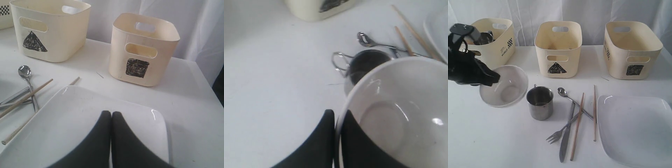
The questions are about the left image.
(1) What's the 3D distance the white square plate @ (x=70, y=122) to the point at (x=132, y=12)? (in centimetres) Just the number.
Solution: 56.0
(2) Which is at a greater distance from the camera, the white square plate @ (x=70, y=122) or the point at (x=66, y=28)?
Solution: point at (x=66, y=28)
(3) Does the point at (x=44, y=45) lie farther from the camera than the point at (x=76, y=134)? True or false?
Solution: true
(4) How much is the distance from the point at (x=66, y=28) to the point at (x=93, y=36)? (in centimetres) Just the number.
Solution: 32.6
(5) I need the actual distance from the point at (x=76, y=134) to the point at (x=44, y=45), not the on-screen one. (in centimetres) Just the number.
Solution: 29.0
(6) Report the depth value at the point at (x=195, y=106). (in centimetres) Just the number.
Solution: 44.0
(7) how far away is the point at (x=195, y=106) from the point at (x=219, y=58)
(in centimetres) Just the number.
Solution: 45.9
